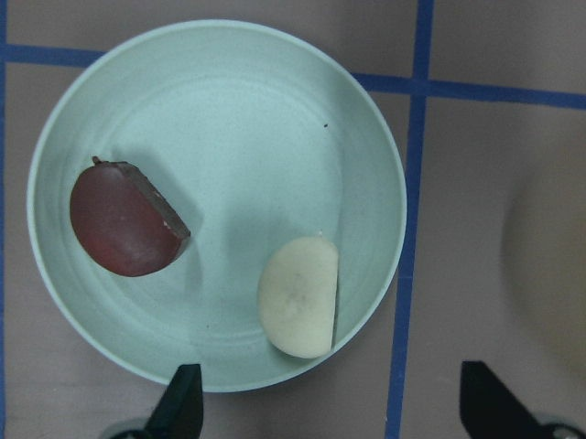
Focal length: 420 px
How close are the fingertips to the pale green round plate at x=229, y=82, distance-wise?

16.5 centimeters from the fingertips.

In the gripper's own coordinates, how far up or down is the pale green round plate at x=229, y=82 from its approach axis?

Go 12.7 centimeters up.

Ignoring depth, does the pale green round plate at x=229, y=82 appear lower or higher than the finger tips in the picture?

The pale green round plate at x=229, y=82 is higher in the picture.

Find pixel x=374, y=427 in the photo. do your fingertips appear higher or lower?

The fingertips are higher in the photo.

